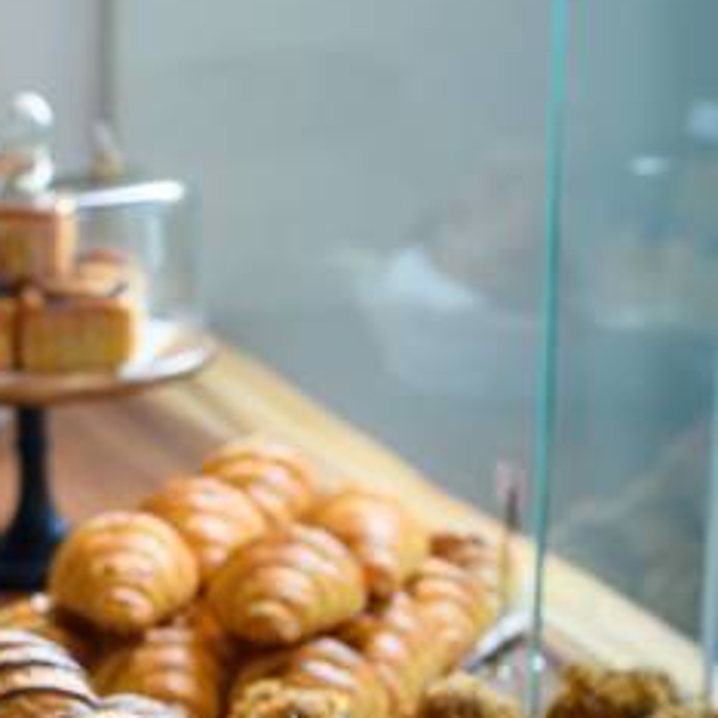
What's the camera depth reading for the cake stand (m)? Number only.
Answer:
2.34
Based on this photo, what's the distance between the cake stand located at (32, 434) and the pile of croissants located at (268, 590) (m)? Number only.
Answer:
0.42
